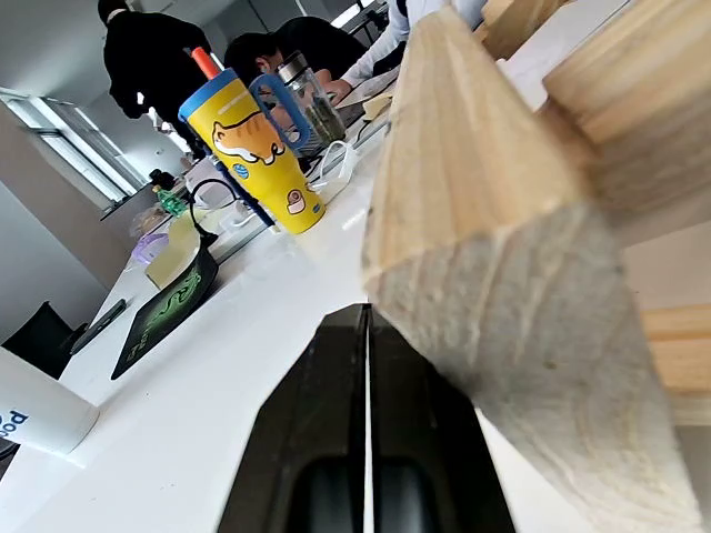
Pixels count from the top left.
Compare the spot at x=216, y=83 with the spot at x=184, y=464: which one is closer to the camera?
the spot at x=184, y=464
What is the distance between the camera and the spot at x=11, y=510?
40.5 centimeters
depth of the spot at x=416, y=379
6.5 centimeters
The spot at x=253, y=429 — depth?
6.0 centimeters
